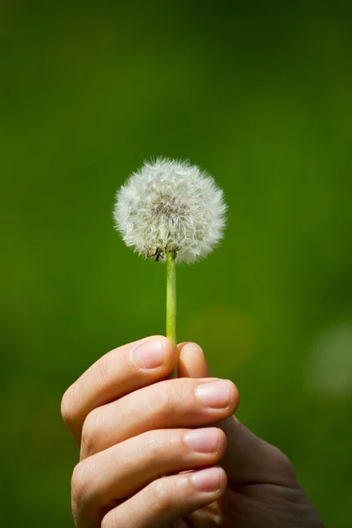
**will need to grip the green stem seen at 171,303, how wide is it
[centimeters]**
0.3

